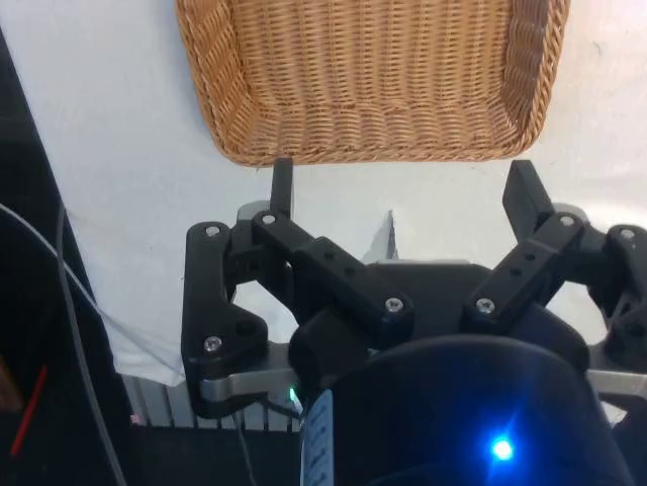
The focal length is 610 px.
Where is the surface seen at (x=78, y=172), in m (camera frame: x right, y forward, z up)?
(-0.268, 0.672, 0.088)

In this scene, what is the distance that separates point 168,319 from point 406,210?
37.1 cm

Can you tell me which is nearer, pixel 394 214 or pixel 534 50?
pixel 534 50

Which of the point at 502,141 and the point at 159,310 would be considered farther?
the point at 159,310

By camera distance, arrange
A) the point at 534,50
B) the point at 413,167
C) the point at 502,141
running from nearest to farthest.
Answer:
the point at 534,50, the point at 502,141, the point at 413,167

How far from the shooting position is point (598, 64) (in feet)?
1.844

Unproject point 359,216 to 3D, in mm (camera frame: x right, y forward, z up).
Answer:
(39, 703, 43)

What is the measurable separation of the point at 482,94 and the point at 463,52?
1.91 inches

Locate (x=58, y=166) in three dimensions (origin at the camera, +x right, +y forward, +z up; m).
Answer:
(-0.287, 0.667, 0.094)

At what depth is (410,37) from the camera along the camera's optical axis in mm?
540

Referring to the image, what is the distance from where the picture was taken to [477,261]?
744mm

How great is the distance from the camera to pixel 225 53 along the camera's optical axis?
0.539m

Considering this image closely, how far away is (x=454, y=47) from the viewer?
0.545 m

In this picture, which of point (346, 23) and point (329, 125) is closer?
point (346, 23)

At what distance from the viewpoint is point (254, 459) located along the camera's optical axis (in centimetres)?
107.1

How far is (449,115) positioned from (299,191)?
186mm

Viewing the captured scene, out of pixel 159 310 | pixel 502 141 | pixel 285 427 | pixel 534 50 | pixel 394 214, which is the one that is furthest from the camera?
pixel 285 427

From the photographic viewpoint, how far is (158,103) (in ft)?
1.993

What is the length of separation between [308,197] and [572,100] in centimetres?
28.4

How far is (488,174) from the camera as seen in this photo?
0.655m

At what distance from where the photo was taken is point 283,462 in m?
1.071

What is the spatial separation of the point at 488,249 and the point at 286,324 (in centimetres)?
28.6

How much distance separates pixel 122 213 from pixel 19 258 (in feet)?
1.856
